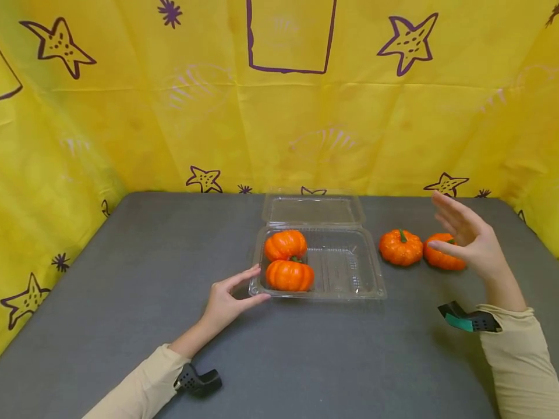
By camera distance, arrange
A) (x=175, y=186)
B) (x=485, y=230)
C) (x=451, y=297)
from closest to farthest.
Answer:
(x=485, y=230) → (x=451, y=297) → (x=175, y=186)

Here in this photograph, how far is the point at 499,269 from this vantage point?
334 millimetres

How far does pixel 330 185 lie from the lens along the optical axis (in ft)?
2.31

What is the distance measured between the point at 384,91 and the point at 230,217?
18.10 inches

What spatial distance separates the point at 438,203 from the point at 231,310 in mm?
360

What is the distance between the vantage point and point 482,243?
0.34 meters

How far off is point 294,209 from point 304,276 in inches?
10.68

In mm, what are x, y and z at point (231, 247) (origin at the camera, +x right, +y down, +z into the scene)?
(-104, 94, 596)

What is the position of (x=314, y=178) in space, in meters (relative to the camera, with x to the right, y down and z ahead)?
(0.090, -0.090, 0.695)

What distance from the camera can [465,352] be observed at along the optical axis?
0.41 m

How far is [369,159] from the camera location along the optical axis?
0.65m

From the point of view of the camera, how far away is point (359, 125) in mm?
587

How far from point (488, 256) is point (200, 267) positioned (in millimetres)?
484

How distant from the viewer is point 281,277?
454mm

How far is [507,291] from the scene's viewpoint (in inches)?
13.04

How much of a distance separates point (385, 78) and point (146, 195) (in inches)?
26.19

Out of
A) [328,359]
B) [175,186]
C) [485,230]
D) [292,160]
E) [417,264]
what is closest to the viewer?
[485,230]

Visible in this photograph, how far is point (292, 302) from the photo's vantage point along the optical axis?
1.620ft

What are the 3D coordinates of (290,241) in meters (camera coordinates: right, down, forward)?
(0.021, 0.068, 0.507)

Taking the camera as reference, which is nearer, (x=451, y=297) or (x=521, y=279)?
(x=451, y=297)

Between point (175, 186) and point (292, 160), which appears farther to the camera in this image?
point (175, 186)

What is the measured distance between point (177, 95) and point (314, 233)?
430 mm

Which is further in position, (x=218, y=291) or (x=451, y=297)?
(x=451, y=297)
